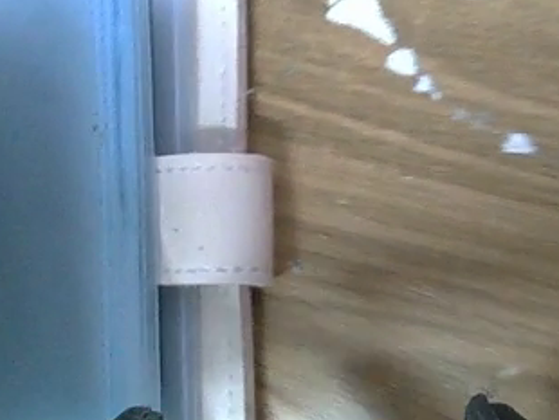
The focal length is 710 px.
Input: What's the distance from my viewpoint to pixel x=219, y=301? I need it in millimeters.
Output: approx. 124 millimeters
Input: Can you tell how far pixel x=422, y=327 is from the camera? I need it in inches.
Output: approx. 4 inches
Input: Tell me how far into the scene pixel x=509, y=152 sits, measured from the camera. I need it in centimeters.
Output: approx. 11 centimeters
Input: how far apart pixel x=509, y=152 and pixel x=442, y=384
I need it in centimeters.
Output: approx. 4 centimeters
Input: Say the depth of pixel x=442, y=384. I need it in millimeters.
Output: approx. 109 millimeters
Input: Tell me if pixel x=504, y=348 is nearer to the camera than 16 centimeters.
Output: yes
